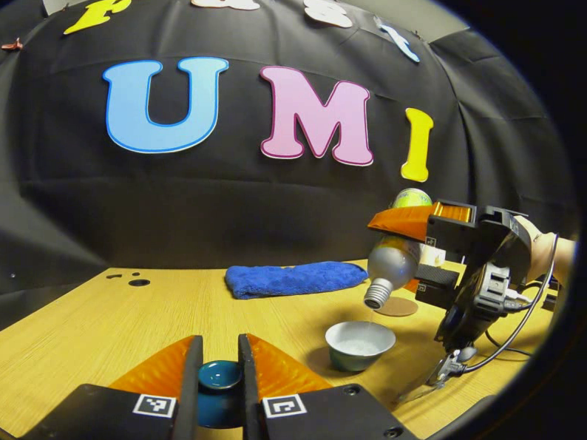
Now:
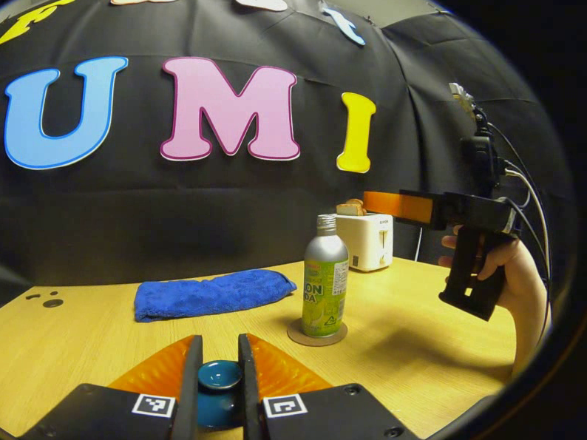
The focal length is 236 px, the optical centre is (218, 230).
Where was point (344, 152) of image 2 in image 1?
[407, 162]
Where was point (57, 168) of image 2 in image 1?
[163, 153]
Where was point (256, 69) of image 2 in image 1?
[337, 82]
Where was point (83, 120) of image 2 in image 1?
[191, 112]
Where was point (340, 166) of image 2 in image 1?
[403, 174]
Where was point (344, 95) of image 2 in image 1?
[408, 111]
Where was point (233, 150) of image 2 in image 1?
[320, 153]
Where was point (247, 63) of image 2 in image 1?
[328, 76]
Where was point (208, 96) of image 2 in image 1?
[300, 104]
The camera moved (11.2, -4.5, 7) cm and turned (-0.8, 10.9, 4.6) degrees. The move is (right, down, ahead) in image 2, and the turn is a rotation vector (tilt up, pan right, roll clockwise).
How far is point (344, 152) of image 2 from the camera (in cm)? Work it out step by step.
In image 1: (407, 162)
Lens distortion: too large to triangulate
Estimated depth ≈ 63.3 cm
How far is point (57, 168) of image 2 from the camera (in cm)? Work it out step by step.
In image 1: (163, 153)
Lens distortion: too large to triangulate
Estimated depth ≈ 43.8 cm
